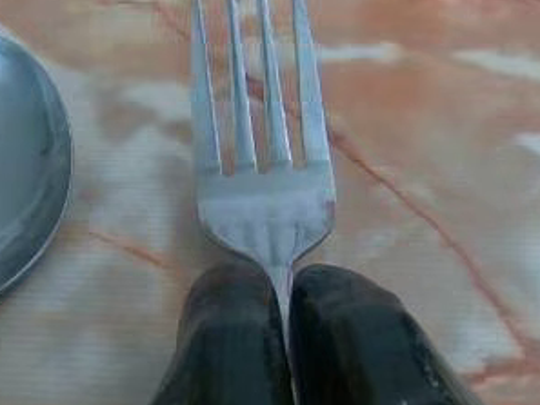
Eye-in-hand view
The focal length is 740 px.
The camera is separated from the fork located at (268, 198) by 13 centimeters.
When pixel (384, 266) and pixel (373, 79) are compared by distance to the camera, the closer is pixel (384, 266).
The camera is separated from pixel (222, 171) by 14 centimeters.
